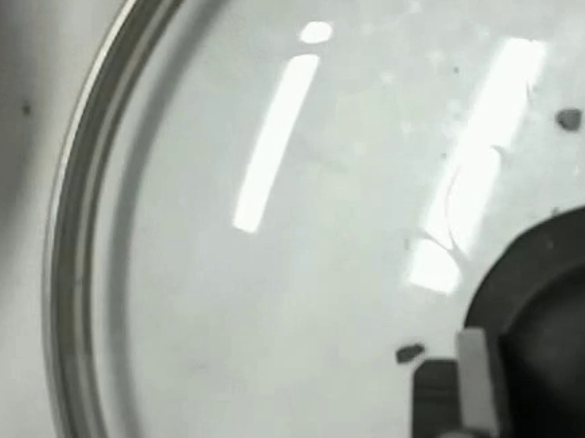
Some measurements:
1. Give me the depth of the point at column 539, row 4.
approx. 210 mm
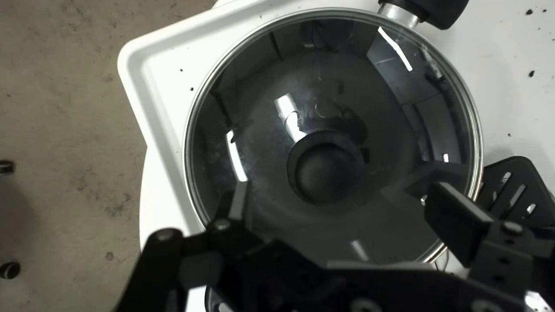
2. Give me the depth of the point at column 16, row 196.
approx. 1282 mm
